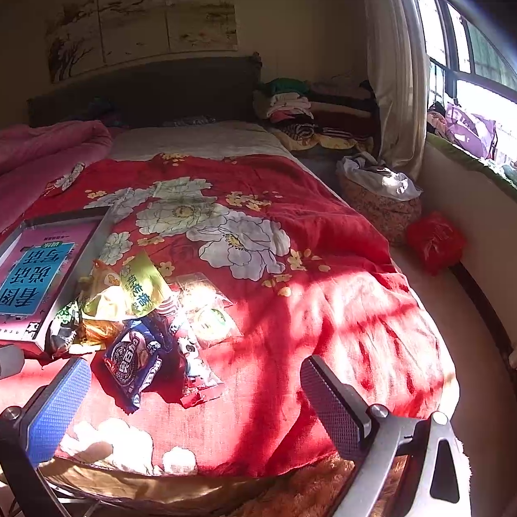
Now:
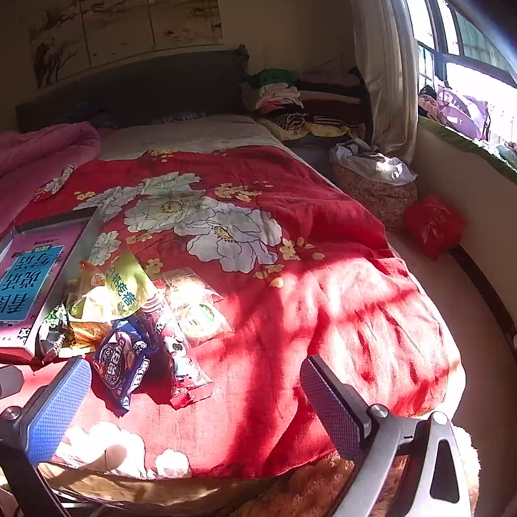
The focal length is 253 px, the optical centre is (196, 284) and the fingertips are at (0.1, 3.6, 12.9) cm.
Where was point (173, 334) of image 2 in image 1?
[186, 335]
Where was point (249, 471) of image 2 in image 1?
[252, 471]
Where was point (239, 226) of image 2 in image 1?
[249, 235]
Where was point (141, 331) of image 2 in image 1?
[154, 332]
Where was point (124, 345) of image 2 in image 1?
[138, 344]
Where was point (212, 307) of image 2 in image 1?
[224, 311]
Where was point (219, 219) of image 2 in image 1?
[230, 227]
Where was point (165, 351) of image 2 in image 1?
[178, 352]
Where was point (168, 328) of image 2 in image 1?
[182, 329]
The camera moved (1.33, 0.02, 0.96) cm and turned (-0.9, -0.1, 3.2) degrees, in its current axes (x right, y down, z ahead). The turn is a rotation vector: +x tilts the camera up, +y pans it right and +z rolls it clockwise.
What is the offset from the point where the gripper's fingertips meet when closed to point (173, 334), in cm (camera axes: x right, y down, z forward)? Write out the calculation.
Same point in image 1: (186, 335)
Lens distortion: small
Corrected for the turn = (186, 335) rotated by (0.9, 0.1, -3.2) degrees = (189, 331)
Shift in x = 189 − 173 = 16 px
Pixels from centre = 189 − 196 = -7 px
Depth = (focal length × move right − pixels from centre × move ahead) / shift = (253 × 1.33 − (-7) × 0.96) / 16 = (336.49 − (-6.72)) / 16 = 343.21 / 16 = 21.5 cm
Right of the camera = (x − centre x) × depth / focal length = (173 − 196) × 21.5 / 253 = -2.0 cm
Down from the camera = (y − centre y) × depth / focal length = (334 − 284) × 21.5 / 253 = 4.2 cm
From the fingertips = (right, down, depth) − fingertips = (-2.0, 4.2, 21.5) − (0.1, 3.6, 12.9) = (-2.1, 0.6, 8.6) cm
Would closing now pinch that exact spot? no
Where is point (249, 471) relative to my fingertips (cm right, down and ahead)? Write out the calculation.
Same point in image 1: (252, 471)
Lens distortion: too large to triangulate
Depth by eye ≈ 16.0 cm
Right of the camera ≈ 4.2 cm
Down from the camera ≈ 15.2 cm
From the fingertips = (right, down, depth) − fingertips = (4.2, 15.2, 16.0) − (0.1, 3.6, 12.9) = (4.1, 11.6, 3.1) cm
Would closing now pinch that exact spot? no
